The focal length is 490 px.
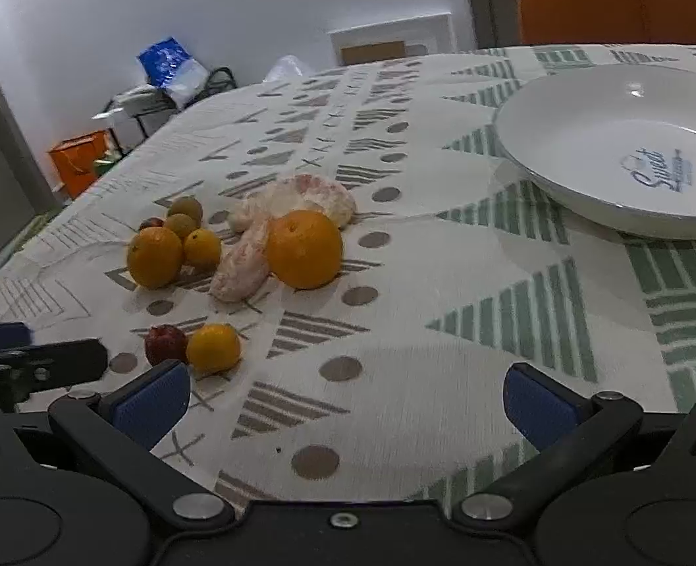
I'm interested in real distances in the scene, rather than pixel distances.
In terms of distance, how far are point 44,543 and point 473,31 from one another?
71.68 inches

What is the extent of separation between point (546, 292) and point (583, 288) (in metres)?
0.019

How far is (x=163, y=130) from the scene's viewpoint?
1.882 ft

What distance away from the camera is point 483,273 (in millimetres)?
238

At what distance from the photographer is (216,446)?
196 millimetres

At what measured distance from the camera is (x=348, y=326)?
235mm

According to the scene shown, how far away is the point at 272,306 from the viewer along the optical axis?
26.1 cm

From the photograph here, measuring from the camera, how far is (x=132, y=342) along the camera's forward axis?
0.263 m

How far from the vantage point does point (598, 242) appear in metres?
0.231

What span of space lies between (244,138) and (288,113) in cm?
5.9

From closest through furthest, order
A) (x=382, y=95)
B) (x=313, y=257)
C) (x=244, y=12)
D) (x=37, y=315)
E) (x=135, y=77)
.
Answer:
(x=313, y=257) < (x=37, y=315) < (x=382, y=95) < (x=244, y=12) < (x=135, y=77)

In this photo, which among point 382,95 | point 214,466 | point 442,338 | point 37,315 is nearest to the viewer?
point 214,466

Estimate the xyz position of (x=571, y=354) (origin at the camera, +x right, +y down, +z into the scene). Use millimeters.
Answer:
(93, 31, 188)

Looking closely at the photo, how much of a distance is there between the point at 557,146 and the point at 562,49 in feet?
0.863

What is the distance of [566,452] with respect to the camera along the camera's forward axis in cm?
7.0

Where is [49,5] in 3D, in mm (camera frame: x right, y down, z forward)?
(-1504, -1357, 1833)

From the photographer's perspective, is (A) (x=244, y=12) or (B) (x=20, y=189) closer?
(A) (x=244, y=12)

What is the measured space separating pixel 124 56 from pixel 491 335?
2.332 metres

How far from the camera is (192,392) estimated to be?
0.742 ft

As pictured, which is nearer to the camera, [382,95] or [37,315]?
[37,315]

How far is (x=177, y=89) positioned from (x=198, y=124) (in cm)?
144.3

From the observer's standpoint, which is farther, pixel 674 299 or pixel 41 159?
pixel 41 159

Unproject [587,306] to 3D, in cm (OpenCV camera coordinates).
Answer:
(10.8, 1.2, 20.4)
